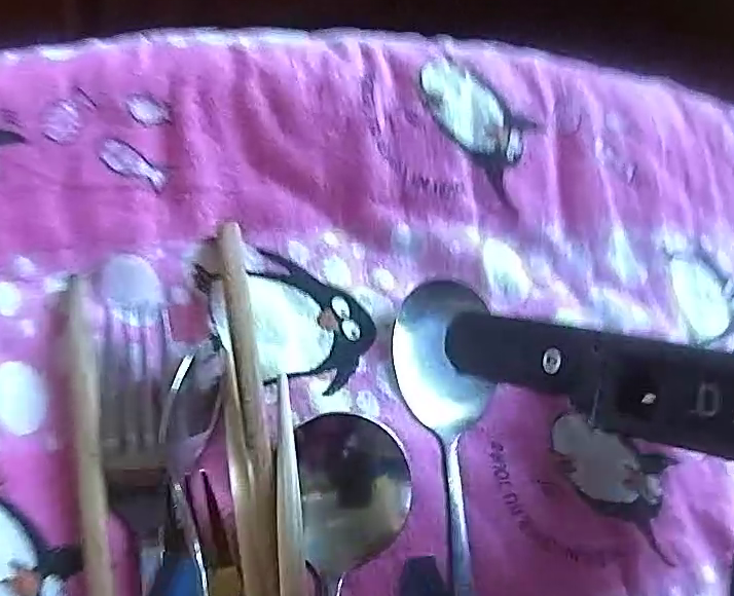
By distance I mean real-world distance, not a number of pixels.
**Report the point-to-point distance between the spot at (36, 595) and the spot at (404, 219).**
0.169 m

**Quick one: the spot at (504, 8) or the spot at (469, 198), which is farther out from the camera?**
the spot at (504, 8)

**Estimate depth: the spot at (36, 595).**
0.132 m

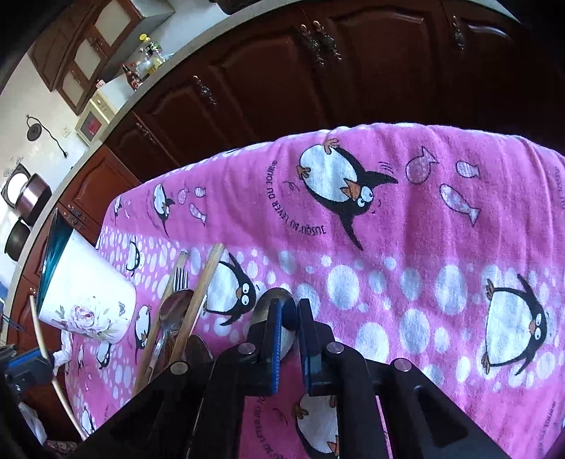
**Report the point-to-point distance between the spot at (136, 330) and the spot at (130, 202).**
0.196 m

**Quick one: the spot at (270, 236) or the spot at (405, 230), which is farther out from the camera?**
the spot at (270, 236)

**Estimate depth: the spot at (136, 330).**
0.181 m

